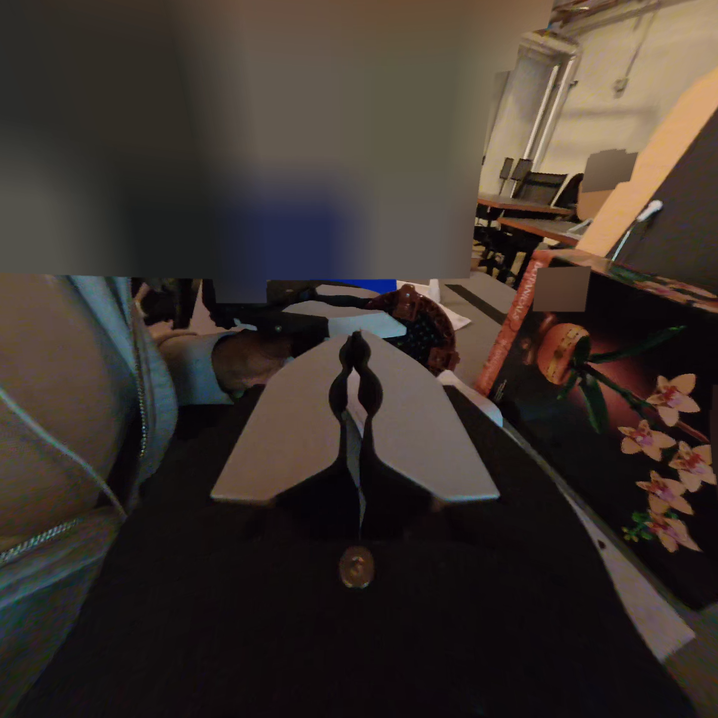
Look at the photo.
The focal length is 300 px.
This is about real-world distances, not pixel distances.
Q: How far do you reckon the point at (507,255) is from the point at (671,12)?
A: roughly 3.960 meters
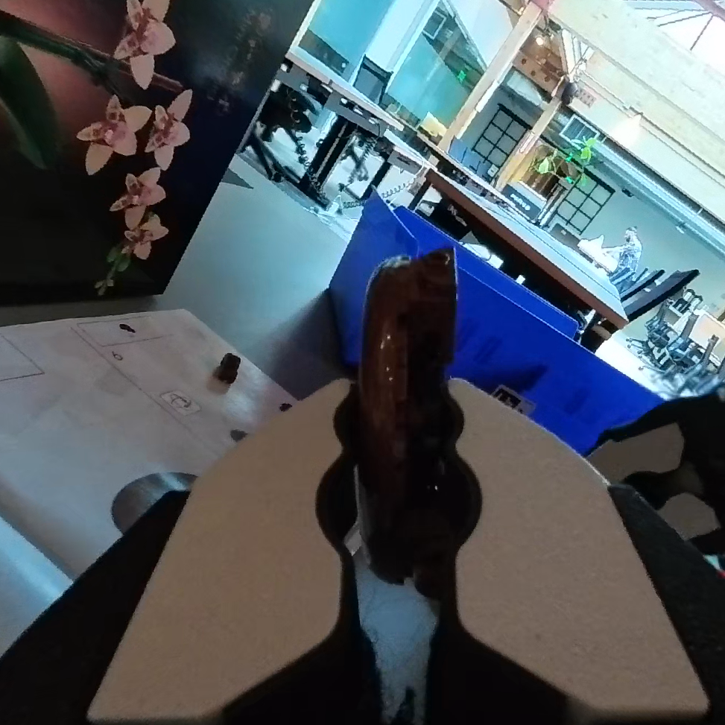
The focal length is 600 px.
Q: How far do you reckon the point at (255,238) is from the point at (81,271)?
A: roughly 0.298 meters
